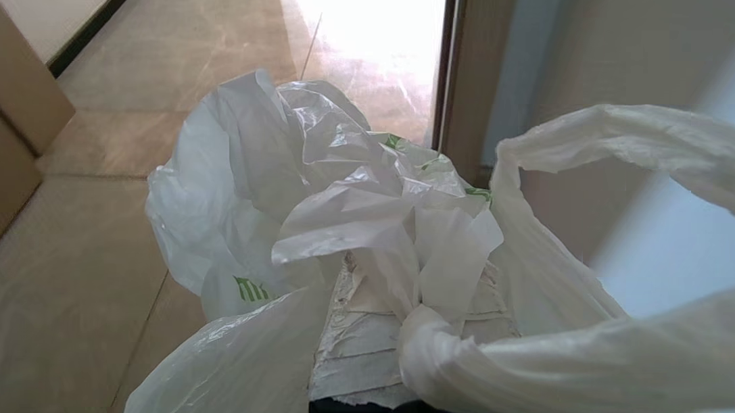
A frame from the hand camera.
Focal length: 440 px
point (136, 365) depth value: 75 cm
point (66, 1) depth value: 139 cm
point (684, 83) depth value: 36 cm
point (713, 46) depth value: 33 cm
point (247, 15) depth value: 156 cm
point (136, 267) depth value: 89 cm
